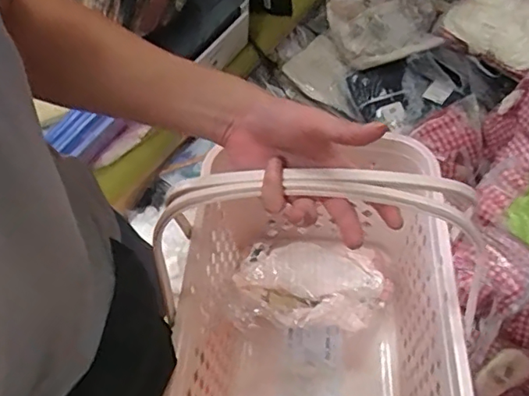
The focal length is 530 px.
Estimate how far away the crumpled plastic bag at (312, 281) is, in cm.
72.6
